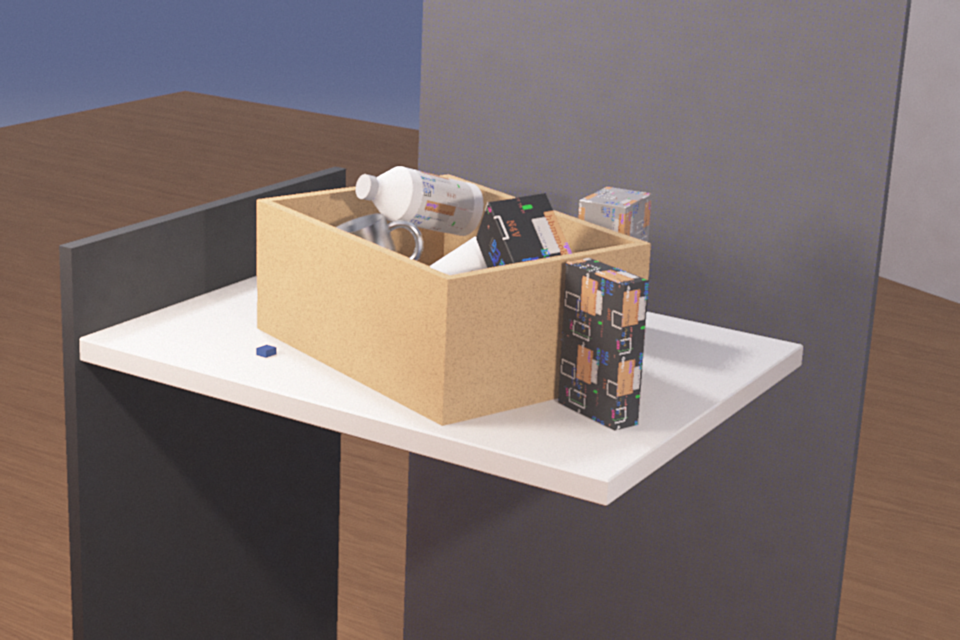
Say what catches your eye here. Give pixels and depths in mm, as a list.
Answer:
- bottle (424,200): 2132 mm

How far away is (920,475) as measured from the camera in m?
4.01

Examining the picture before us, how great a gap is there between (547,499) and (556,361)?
84.8 cm

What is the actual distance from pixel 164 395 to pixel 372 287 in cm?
46.6

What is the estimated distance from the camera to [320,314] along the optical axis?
2068 millimetres

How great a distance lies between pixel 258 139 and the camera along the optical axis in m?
7.23

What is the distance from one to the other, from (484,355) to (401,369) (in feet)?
0.34

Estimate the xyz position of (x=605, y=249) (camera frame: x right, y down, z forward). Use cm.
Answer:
(14.6, -8.2, 199.2)

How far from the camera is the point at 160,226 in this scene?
2222mm

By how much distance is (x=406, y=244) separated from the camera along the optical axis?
229.5cm

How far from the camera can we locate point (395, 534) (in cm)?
358.3

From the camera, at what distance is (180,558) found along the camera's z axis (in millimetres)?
2396

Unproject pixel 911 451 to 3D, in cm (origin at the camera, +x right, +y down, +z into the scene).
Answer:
(104.7, 31.9, 415.4)

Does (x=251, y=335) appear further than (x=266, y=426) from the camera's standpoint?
No

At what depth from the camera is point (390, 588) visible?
131.78 inches

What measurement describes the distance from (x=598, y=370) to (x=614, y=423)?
0.203 feet

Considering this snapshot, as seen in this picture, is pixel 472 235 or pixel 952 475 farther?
pixel 952 475
